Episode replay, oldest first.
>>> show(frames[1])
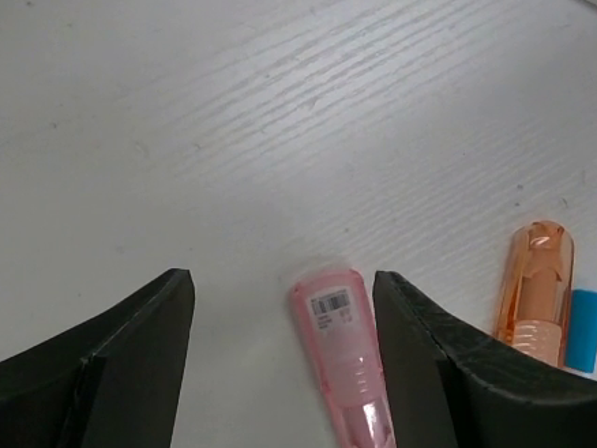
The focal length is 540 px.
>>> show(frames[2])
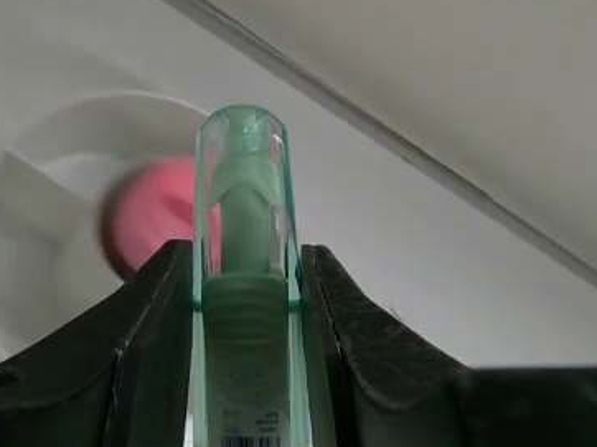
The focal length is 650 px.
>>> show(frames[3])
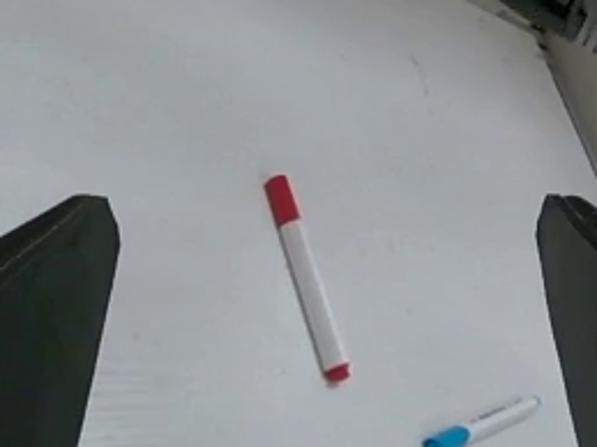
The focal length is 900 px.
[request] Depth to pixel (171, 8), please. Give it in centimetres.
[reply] Around 54.8 cm.
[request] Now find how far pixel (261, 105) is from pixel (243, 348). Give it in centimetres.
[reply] It comes to 17.1 cm.
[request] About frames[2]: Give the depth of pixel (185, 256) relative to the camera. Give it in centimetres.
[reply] I'd say 13.2 cm.
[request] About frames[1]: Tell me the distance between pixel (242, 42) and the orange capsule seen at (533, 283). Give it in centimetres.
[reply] That's roughly 14.1 cm.
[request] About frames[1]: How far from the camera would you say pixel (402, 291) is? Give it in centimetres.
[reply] Approximately 12.3 cm.
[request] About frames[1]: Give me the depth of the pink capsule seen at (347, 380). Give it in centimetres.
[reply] 19.4 cm from the camera.
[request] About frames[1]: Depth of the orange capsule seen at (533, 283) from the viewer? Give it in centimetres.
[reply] I'd say 19.7 cm.
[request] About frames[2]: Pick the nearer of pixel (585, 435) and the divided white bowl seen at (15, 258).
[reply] Pixel (585, 435) is closest.
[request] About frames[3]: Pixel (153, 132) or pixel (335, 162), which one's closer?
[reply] Pixel (153, 132), I think.
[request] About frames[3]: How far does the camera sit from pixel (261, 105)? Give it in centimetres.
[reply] Pixel (261, 105) sits about 56.4 cm away.
